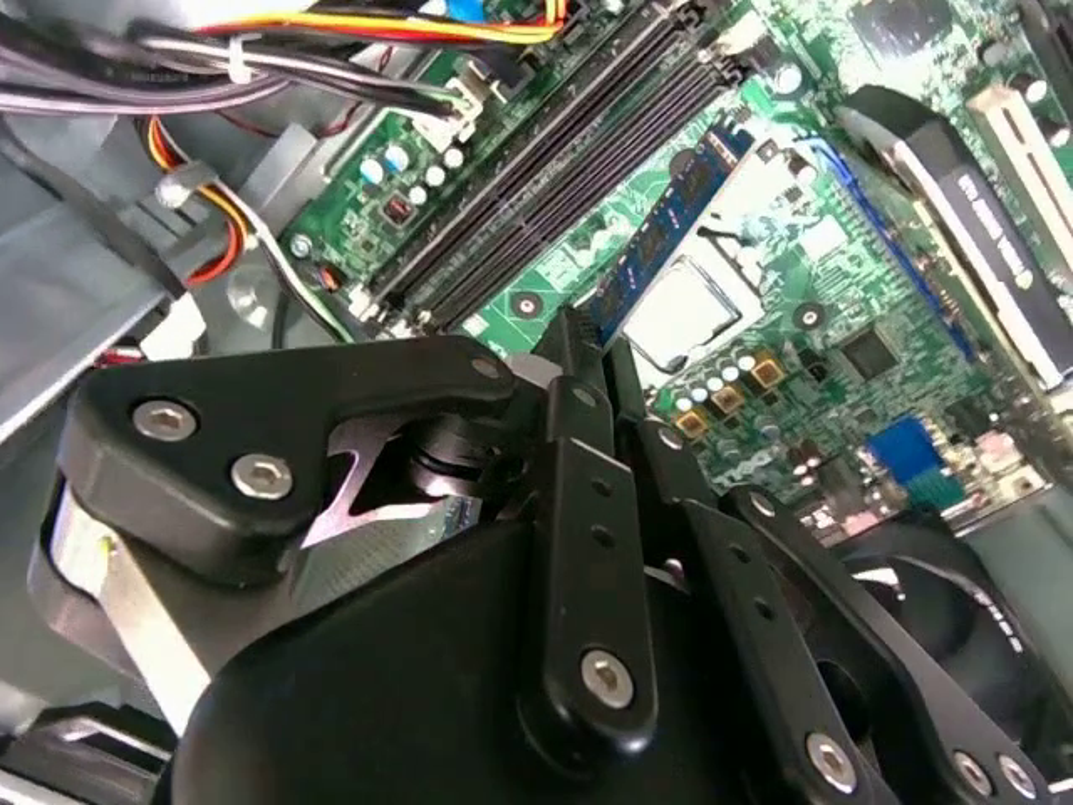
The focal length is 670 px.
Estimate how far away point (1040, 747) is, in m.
0.17
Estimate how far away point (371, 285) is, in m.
0.24
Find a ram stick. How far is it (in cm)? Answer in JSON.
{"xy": [671, 218], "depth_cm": 15.8}
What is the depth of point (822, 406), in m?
0.27
